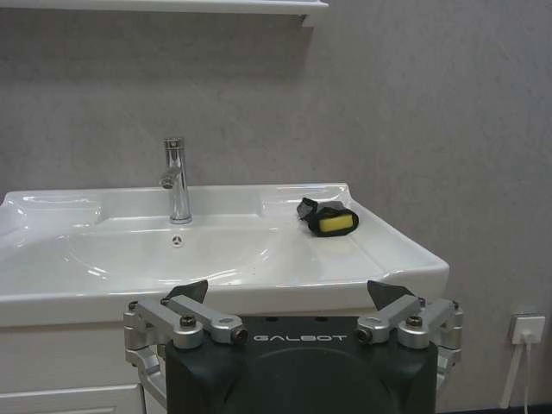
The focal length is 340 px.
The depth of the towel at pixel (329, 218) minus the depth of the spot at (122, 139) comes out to -4.9 in.
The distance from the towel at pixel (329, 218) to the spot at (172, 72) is 18.9 in.
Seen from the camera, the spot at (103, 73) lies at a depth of 29.3 in.
